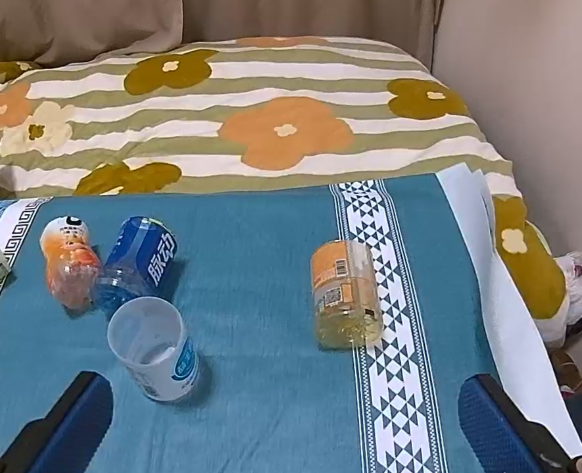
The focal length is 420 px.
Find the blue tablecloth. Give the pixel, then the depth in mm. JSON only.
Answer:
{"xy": [268, 408], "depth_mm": 323}

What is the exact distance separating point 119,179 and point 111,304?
0.53 meters

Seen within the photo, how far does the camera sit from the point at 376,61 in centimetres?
118.6

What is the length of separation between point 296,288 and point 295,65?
2.941 ft

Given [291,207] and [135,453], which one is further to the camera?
[291,207]

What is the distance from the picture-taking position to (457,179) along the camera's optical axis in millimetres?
507

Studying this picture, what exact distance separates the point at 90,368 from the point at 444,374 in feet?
1.07

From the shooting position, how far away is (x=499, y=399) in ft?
0.29

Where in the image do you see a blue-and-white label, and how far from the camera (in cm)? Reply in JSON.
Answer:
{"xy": [185, 361], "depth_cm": 30.0}

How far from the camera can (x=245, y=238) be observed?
0.45m

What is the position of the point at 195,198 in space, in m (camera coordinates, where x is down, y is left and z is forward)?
(-0.048, 0.118, 0.504)

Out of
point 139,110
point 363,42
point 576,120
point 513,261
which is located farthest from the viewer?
point 363,42

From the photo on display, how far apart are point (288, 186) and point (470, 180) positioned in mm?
389

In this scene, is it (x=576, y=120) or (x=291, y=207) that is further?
(x=576, y=120)

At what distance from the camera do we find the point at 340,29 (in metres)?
1.44

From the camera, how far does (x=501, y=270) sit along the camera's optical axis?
0.35 metres

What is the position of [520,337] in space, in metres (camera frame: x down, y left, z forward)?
(0.082, -0.193, 0.303)

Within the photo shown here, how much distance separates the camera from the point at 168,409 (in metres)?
0.32

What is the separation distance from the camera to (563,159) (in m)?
0.81
